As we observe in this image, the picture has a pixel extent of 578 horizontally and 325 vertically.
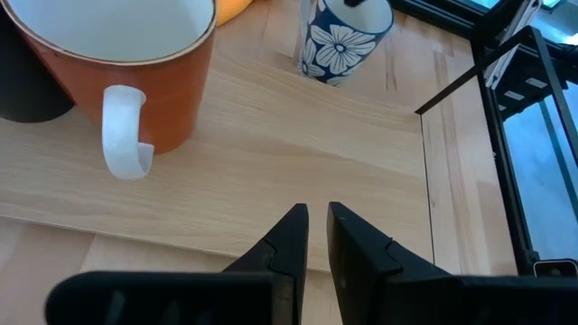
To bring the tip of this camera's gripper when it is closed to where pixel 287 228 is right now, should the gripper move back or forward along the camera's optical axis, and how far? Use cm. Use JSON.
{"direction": "back", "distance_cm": 2.9}

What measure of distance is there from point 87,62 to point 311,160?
0.194m

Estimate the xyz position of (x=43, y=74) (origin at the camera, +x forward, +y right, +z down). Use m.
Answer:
(0.184, -0.158, -0.058)

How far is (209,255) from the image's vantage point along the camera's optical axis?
0.260m

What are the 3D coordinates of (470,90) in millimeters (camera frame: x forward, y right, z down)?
(493, 305, -128)

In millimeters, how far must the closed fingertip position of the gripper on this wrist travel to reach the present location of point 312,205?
156

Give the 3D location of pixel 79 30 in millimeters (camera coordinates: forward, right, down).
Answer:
(142, -104, -67)

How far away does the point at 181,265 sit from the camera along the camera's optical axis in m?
0.251

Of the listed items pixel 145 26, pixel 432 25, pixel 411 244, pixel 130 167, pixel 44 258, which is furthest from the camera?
pixel 432 25

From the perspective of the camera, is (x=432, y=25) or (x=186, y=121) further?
(x=432, y=25)

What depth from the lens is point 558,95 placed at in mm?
205

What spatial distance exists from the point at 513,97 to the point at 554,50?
124 millimetres

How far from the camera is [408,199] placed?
300 millimetres

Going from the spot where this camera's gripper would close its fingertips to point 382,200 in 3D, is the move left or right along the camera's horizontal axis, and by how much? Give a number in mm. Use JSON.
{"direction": "right", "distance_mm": 80}

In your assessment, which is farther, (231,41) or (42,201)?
(231,41)

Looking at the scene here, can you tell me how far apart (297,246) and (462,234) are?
0.368 meters

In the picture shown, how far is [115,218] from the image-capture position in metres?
0.211

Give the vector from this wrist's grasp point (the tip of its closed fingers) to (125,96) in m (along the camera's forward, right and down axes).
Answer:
(0.030, -0.090, -0.052)

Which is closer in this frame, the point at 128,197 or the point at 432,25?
the point at 128,197

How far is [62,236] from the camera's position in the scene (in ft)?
0.764

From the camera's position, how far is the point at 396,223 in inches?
11.16

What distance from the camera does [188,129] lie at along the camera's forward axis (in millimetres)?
233

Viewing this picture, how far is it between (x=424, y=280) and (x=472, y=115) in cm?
51.3

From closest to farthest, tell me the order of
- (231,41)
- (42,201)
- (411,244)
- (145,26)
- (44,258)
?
(145,26) → (42,201) → (44,258) → (411,244) → (231,41)

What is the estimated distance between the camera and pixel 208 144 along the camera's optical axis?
10.08 inches

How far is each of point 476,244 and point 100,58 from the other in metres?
0.420

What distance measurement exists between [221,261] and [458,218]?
0.972 ft
